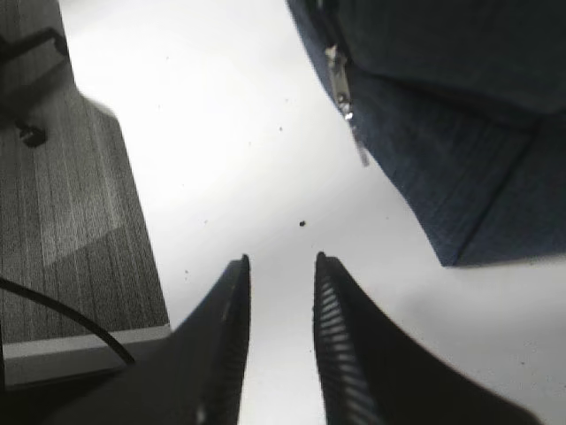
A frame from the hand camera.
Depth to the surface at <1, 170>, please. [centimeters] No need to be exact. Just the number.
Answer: 164
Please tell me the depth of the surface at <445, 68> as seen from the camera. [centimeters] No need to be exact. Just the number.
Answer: 10
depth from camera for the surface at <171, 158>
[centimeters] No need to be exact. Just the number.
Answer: 27
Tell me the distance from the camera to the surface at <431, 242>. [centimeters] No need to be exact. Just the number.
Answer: 18
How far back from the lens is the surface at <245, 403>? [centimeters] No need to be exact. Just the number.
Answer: 19
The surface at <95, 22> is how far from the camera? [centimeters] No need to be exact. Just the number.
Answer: 37
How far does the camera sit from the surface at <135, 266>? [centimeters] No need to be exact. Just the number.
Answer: 123
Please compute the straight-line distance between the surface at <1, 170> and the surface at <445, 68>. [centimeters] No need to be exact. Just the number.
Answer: 190
